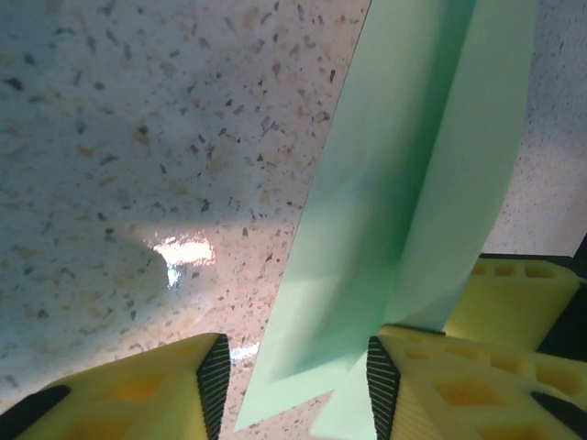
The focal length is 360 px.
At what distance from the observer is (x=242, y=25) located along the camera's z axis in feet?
0.27

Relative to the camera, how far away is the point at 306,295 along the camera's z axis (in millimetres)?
141

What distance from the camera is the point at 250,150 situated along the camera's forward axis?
9.8 cm

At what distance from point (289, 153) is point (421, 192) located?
0.08 meters

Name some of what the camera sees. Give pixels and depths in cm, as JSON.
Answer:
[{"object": "paper", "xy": [394, 183], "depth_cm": 14.8}]

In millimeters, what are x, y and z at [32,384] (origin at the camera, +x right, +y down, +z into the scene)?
(-63, 40, 86)

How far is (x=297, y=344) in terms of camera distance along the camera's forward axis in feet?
0.49

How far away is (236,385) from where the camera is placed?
13.6 cm

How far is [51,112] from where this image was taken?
6.7cm

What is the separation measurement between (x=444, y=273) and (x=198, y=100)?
0.11 m

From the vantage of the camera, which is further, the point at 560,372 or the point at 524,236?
the point at 524,236

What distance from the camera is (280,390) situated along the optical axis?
0.515 ft

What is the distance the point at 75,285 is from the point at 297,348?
0.10m

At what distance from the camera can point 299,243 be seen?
0.412 feet

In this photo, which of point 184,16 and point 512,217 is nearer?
point 184,16

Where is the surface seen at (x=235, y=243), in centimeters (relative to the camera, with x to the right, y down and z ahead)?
(-1.8, 0.7, 10.8)

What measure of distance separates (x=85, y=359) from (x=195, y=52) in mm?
81

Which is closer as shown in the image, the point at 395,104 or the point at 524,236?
the point at 395,104
